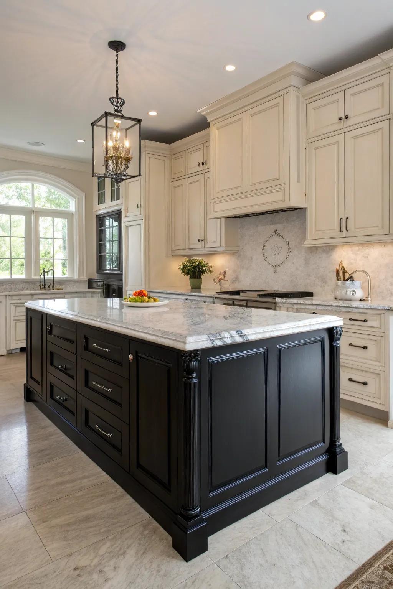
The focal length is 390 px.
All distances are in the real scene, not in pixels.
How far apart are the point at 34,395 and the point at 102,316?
5.29ft

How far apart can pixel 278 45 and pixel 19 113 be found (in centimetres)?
315

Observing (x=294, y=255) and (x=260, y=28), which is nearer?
(x=260, y=28)

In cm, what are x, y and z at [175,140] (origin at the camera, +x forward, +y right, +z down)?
(574, -31, -227)

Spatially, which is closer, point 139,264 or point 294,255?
point 294,255

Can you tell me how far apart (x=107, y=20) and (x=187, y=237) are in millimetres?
2810

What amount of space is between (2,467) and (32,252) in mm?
4702

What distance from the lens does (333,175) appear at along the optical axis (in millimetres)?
3502

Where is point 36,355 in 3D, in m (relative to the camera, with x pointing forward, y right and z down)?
(3.38, -1.39, 0.53)

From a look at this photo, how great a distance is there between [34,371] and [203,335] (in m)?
2.36

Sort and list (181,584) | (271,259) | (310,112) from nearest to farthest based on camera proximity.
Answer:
1. (181,584)
2. (310,112)
3. (271,259)

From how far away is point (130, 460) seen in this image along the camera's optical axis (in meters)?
2.00

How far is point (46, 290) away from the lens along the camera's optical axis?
6305 mm

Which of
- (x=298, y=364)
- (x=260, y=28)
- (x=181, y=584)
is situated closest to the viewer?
(x=181, y=584)

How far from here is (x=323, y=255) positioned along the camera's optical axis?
157 inches

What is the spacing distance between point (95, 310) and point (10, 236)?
14.4ft

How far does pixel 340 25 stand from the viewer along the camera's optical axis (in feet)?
9.86

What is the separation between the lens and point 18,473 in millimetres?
2301

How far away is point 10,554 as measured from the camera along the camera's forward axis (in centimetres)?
163

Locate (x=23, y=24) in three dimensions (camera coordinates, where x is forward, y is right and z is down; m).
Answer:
(3.00, -1.33, -2.07)

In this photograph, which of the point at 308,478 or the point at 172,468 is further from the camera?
the point at 308,478

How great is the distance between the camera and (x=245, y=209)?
13.5ft

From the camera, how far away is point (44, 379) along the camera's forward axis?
317 cm
